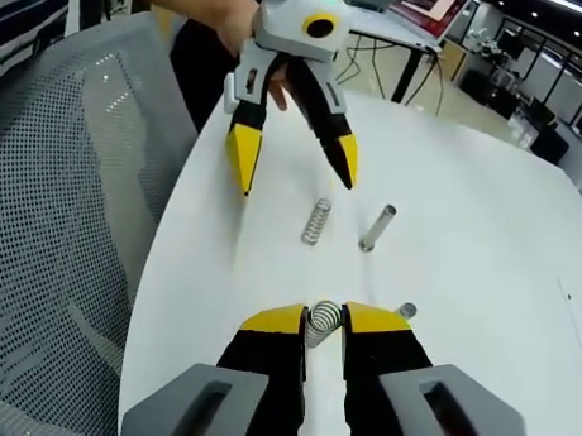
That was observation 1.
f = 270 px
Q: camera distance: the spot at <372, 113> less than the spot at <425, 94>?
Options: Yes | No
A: Yes
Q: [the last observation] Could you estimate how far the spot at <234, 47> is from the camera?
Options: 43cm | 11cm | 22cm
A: 22cm
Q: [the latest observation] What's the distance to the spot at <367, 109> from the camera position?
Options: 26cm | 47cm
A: 47cm
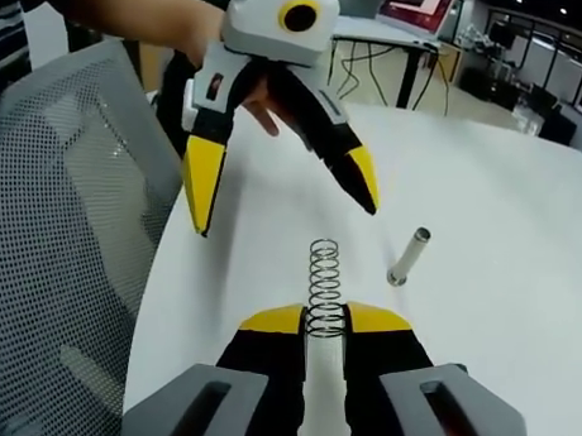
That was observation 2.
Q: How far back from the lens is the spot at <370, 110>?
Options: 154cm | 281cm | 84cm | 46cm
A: 46cm
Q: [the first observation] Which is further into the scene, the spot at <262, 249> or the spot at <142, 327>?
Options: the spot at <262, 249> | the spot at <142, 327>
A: the spot at <262, 249>
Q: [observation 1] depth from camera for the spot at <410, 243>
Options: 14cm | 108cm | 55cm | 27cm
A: 27cm
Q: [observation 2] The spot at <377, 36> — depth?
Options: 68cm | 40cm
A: 40cm
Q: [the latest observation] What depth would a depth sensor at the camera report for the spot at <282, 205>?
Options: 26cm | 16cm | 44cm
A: 26cm
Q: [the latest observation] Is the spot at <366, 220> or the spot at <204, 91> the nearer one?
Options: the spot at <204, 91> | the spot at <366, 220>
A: the spot at <204, 91>
